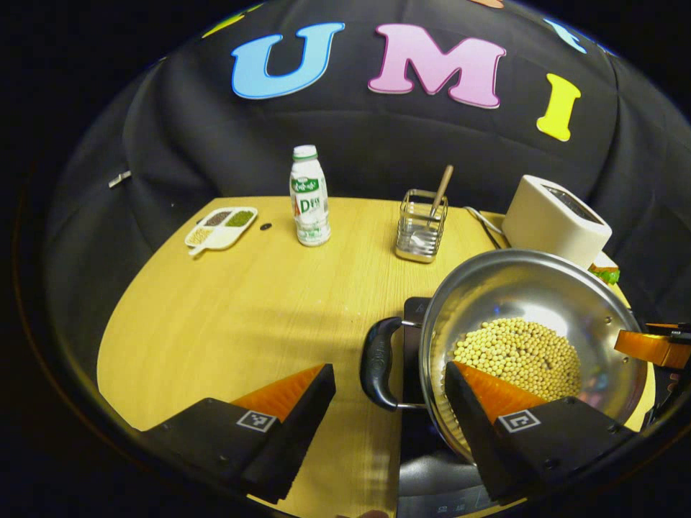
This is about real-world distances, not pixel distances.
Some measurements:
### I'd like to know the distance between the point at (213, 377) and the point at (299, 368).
Around 12.7 cm.

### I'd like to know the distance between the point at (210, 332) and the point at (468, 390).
Around 33.8 cm.

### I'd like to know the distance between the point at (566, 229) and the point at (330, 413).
Around 43.2 cm.

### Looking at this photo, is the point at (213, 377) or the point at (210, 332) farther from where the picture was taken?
The point at (210, 332).

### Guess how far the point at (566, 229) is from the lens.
Around 22.6 cm.

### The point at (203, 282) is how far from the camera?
Around 37.4 cm.

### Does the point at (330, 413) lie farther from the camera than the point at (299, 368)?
Nope.

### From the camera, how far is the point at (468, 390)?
Around 9.2 cm.

